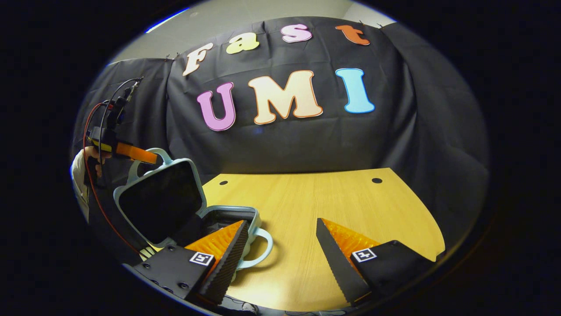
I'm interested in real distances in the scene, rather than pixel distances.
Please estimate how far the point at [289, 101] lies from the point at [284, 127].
168 millimetres

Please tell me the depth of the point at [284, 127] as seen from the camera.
741 millimetres

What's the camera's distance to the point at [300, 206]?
525 millimetres

